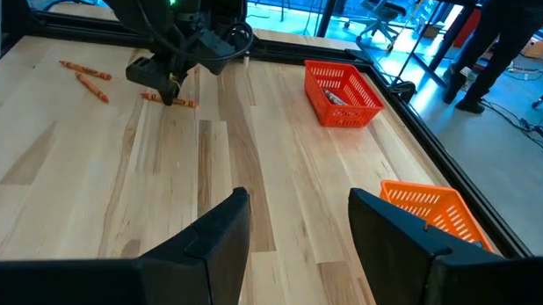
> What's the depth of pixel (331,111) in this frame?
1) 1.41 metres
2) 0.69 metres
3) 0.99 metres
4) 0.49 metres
4
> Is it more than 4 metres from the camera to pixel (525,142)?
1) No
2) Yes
1
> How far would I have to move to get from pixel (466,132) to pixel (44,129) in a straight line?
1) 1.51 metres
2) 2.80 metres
2
